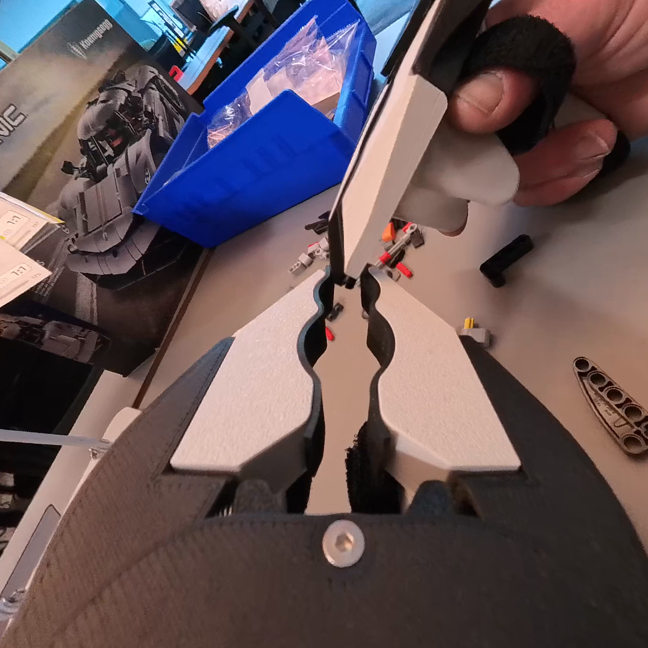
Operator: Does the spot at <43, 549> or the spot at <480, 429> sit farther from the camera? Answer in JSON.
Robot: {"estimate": "spot at <43, 549>"}
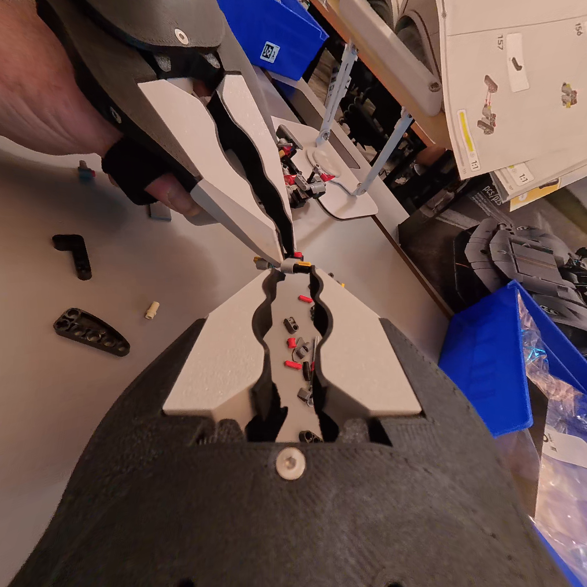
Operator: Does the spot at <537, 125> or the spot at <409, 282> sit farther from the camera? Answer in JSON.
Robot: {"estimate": "spot at <409, 282>"}
